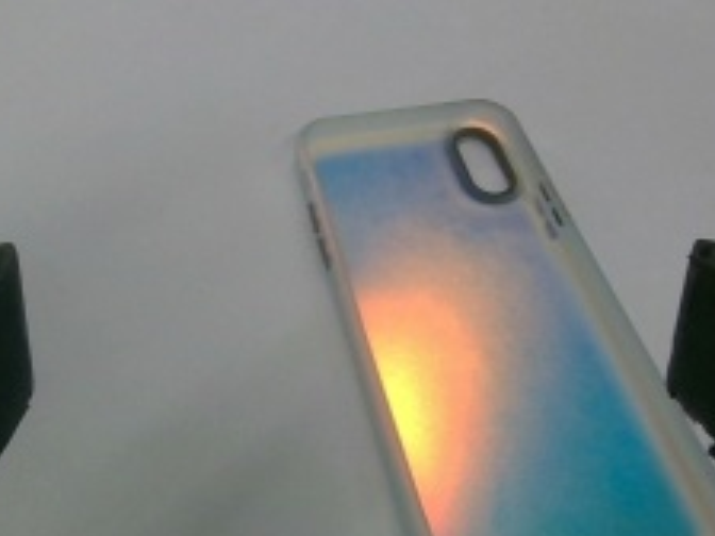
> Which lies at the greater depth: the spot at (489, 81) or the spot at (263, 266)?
the spot at (489, 81)
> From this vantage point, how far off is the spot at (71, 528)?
roughly 148 mm
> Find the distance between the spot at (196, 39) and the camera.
roughly 246 mm
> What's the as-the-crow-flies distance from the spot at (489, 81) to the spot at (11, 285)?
roughly 212 mm
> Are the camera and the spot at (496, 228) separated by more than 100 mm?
yes
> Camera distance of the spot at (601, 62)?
roughly 272 mm
